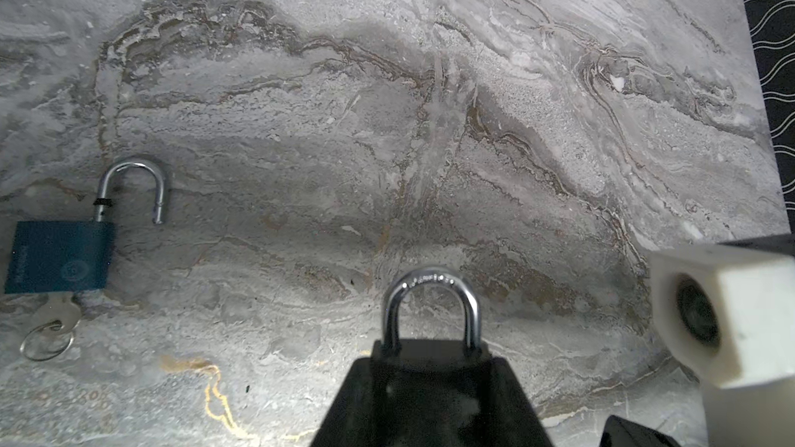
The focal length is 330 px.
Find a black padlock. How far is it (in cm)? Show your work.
Location: (429, 376)
Opposite edges: (371, 366), (490, 366)
Apparent span = 490 - 371 = 119 px
Actual span ≈ 3.0 cm
Distance from the camera = focal length · actual span / apparent span = 330 · 3.0 / 119 = 8.3 cm
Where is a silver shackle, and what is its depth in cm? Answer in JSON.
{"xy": [139, 161], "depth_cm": 20.0}
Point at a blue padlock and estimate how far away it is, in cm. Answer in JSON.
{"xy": [62, 252], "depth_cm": 17.5}
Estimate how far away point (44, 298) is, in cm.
17.7
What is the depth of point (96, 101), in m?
0.202
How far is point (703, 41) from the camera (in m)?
0.453
